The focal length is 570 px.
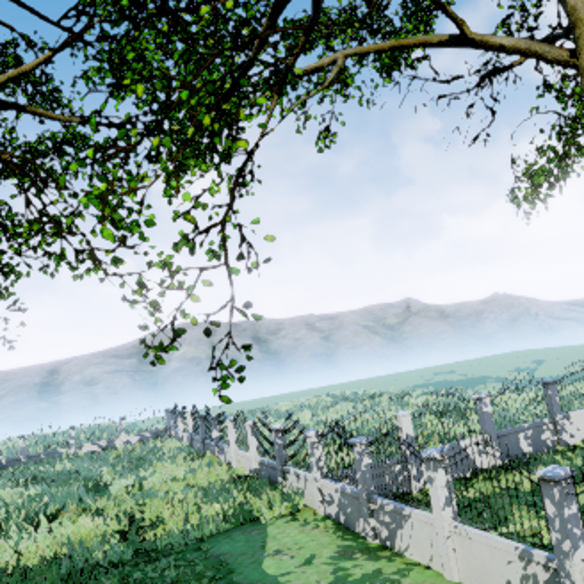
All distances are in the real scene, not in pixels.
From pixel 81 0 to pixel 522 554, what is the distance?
46.0ft

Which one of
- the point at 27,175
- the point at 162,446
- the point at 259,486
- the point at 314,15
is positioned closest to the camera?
the point at 314,15

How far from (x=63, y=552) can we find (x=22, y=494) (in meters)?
12.7

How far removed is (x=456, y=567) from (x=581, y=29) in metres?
14.8

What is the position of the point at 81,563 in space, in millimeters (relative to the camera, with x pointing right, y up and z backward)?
(-5283, -6842, -15563)

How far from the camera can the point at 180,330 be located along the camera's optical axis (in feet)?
28.7

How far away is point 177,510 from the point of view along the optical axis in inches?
784

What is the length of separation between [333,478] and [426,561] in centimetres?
549

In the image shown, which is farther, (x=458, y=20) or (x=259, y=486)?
(x=259, y=486)

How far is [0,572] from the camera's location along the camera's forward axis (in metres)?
15.8

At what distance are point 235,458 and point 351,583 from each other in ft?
48.5

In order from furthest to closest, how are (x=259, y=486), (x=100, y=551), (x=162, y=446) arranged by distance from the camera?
(x=162, y=446), (x=259, y=486), (x=100, y=551)

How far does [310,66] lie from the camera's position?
21.8 meters

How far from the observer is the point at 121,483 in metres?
27.4

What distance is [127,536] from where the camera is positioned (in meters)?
17.8

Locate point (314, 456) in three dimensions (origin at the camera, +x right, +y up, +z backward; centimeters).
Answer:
(75, -475, -1714)

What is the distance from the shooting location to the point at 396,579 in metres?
11.5

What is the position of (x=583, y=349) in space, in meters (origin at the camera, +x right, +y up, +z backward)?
(38.59, -7.35, -72.92)

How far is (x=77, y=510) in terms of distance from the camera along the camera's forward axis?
21.0 metres

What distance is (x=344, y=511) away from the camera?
618 inches

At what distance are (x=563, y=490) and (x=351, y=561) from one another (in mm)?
6067

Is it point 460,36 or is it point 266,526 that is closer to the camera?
point 266,526
